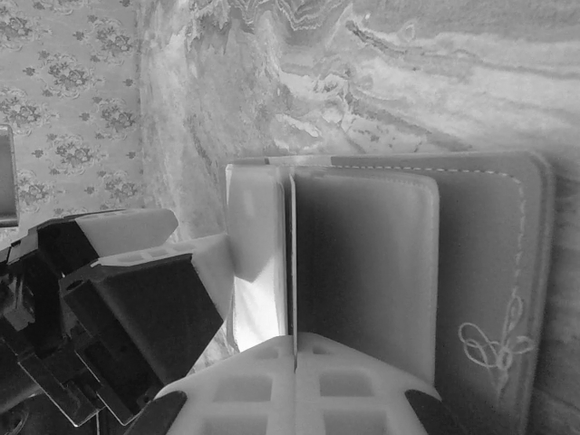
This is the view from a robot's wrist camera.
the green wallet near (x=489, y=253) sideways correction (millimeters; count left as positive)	-35
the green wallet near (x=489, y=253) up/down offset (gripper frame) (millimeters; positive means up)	+38
